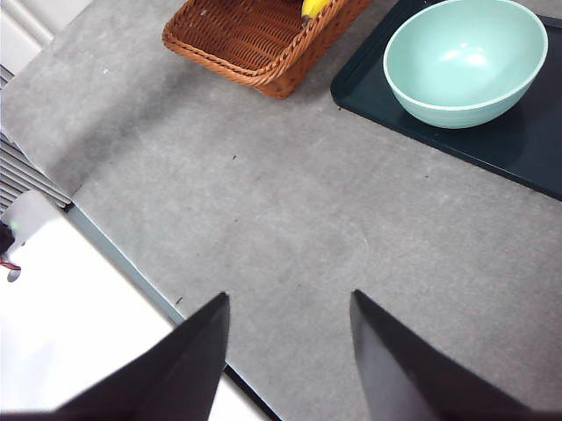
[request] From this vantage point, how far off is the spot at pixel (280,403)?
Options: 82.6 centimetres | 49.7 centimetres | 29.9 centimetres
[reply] 29.9 centimetres
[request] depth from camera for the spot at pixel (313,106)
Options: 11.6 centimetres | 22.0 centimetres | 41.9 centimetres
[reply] 41.9 centimetres
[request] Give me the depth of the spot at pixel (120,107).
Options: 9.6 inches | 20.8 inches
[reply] 20.8 inches
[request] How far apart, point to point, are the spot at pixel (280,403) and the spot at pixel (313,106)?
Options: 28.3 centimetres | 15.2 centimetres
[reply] 28.3 centimetres
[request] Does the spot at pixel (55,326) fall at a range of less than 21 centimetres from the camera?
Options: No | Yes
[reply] No
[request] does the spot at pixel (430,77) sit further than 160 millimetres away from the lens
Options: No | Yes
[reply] Yes
